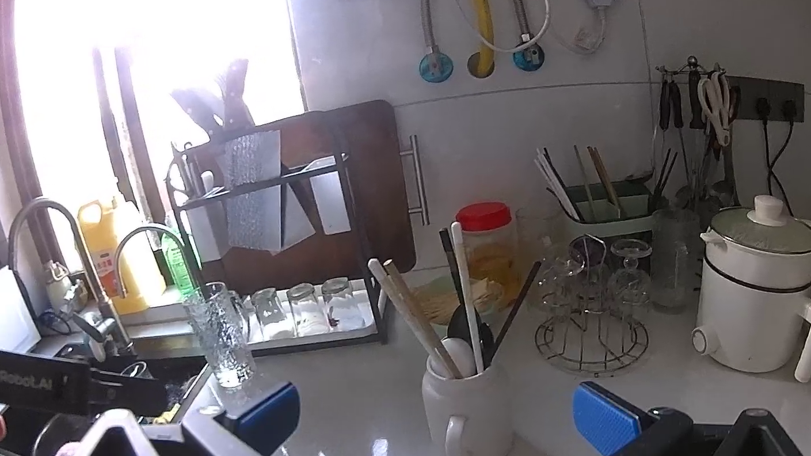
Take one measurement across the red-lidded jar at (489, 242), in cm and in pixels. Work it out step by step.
Real size ~ 17.5 cm
Opposite edges: (480, 203), (505, 304)
Apparent size = sqrt((505 - 480)**2 + (304 - 203)**2) = 104 px
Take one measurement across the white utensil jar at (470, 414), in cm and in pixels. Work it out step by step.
Real size ~ 8.5 cm
Opposite edges: (427, 419), (510, 410)
Apparent size = sqrt((510 - 427)**2 + (419 - 410)**2) = 83 px
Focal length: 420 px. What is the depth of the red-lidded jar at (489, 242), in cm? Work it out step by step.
Depth = focal length * real size / apparent size = 420 * 17.5 / 104 = 70.7 cm
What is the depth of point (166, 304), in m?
0.877
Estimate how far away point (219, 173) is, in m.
0.594
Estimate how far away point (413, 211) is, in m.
0.703
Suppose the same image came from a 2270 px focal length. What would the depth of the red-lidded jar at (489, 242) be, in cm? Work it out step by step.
Depth = focal length * real size / apparent size = 2270 * 17.5 / 104 = 382.0 cm
